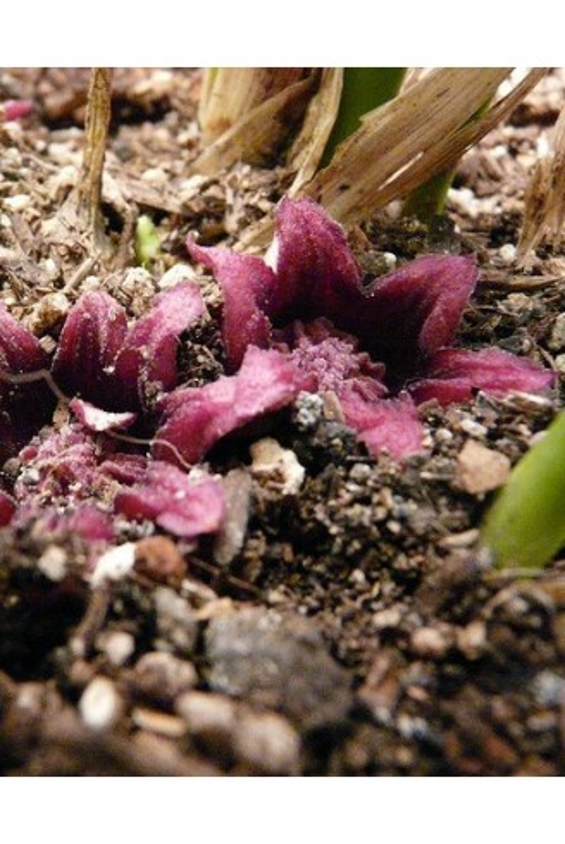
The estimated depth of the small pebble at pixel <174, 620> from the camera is 9.4 centimeters.
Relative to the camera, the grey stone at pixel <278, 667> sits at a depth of 8.9 centimeters.
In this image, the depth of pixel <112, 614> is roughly 9.5 centimeters.
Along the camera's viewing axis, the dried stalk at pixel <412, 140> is 12.5 centimeters out.
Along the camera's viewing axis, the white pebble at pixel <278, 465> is 10.4 centimeters out.
